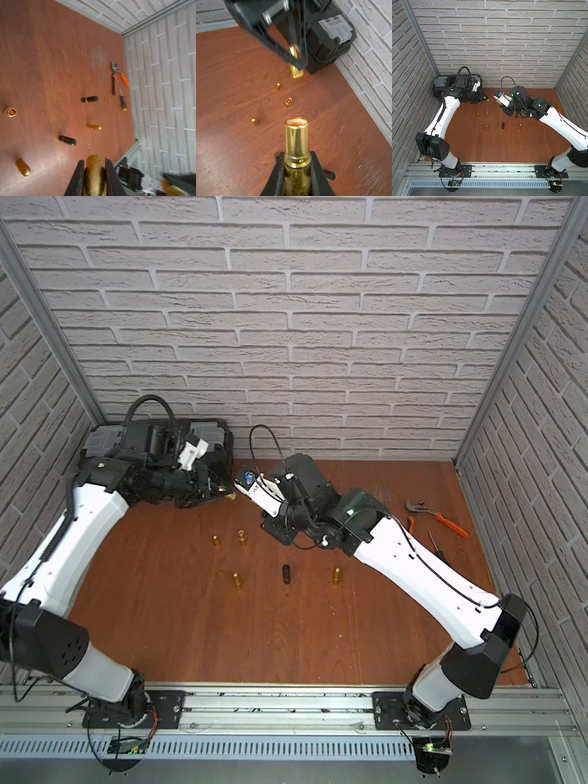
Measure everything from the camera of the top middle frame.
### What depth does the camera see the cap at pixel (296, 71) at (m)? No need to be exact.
roughly 0.16 m

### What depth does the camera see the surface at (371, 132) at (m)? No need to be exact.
roughly 0.48 m

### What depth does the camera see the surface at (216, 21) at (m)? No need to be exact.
roughly 0.53 m

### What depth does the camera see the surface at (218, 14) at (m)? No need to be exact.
roughly 0.51 m

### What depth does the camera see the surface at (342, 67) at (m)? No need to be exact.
roughly 0.59 m

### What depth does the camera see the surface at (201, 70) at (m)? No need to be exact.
roughly 0.41 m

